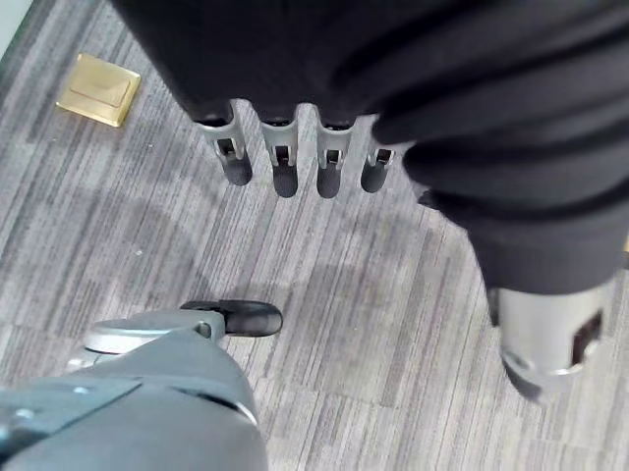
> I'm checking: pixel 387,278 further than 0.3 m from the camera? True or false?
true
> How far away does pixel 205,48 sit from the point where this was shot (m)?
about 0.07 m
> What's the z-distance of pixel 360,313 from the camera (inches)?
about 24 in
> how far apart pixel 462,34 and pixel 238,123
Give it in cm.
about 11 cm
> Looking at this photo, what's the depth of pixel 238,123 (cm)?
about 13 cm
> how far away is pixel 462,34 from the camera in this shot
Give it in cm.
about 4 cm
